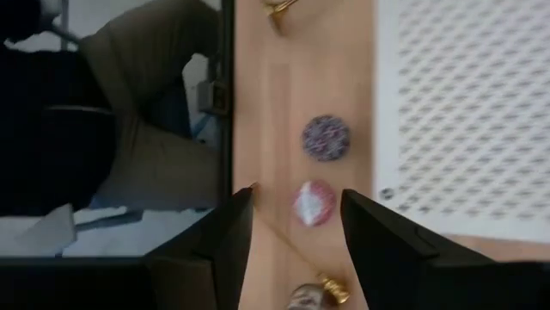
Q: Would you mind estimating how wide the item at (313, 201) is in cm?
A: 5.0 cm
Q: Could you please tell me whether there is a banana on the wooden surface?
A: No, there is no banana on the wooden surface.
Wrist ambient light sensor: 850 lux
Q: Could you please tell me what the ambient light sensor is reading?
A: 850 lux
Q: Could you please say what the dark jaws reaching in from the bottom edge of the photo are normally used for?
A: They are normally used for gripping and holding objects.
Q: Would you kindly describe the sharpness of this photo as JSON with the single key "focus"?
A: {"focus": "blurry"}
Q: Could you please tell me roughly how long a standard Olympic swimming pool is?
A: About 50 metres
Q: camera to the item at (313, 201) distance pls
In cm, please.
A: 36.1 cm
